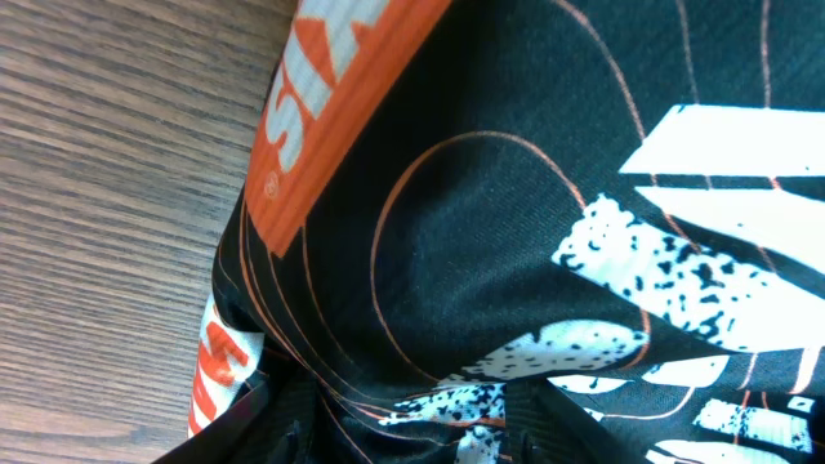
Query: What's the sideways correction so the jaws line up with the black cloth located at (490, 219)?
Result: Looks like 1.2 cm to the right.
